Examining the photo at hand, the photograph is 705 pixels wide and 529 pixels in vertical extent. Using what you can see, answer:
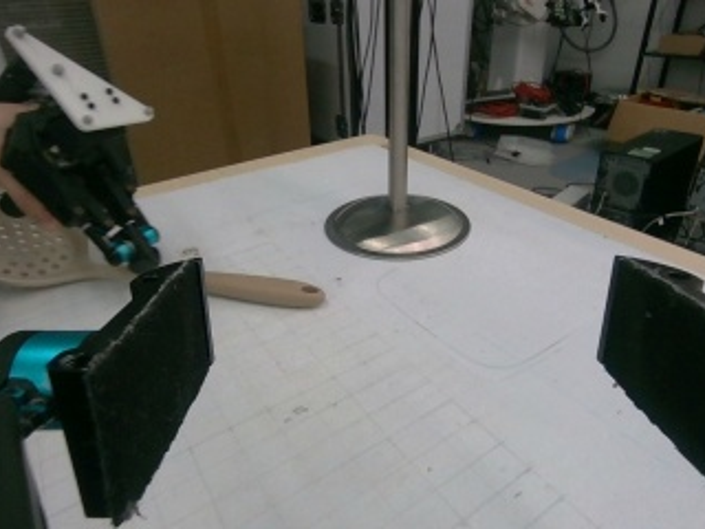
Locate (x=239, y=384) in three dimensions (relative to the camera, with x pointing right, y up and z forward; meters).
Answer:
(-0.073, -0.077, 0.306)

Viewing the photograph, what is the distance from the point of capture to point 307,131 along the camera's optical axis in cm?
219.2

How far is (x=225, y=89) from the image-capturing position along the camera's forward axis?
1959 millimetres

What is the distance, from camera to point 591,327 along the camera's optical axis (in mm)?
339

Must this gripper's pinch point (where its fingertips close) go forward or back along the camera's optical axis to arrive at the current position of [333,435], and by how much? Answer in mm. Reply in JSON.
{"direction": "forward", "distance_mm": 156}

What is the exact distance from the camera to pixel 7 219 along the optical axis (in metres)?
0.439

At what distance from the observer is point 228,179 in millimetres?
641

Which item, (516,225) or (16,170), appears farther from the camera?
(516,225)

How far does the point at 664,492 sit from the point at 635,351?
0.629ft

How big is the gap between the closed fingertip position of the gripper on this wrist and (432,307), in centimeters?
26.6

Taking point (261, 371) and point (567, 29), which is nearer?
point (261, 371)

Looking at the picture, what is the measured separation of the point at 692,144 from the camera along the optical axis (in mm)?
1624

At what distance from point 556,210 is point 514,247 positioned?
103 millimetres

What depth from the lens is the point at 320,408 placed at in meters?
0.286

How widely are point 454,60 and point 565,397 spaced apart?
2535mm

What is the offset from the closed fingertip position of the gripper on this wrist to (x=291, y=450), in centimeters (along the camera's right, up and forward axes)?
(-4.2, -9.5, 14.9)

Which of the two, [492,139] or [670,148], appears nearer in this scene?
[670,148]

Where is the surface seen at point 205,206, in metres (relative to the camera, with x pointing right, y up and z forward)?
(-0.173, 0.069, 0.565)

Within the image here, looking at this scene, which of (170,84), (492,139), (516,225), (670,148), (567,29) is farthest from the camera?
(567,29)

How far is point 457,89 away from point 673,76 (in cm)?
160.5

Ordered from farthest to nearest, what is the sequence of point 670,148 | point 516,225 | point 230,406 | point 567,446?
point 670,148
point 516,225
point 230,406
point 567,446

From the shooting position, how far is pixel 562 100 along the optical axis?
319.1 centimetres

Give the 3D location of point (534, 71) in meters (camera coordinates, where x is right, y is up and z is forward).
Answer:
(1.217, 1.292, 3.190)

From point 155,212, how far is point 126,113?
9.21 inches

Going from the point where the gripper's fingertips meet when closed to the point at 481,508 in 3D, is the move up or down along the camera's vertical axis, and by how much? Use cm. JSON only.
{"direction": "down", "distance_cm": 11.0}

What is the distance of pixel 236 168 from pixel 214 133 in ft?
4.791

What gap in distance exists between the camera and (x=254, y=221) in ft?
1.714
